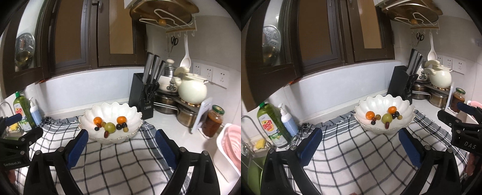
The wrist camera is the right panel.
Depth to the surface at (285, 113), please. 0.320 m
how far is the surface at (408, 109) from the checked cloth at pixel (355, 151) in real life 0.313 m
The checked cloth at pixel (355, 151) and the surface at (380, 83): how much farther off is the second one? 0.295 m
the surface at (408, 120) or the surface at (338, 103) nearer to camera The surface at (408, 120)
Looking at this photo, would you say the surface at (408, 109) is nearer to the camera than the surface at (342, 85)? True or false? True
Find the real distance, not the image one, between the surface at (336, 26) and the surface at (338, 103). 0.499 m
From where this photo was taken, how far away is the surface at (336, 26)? 0.438 m
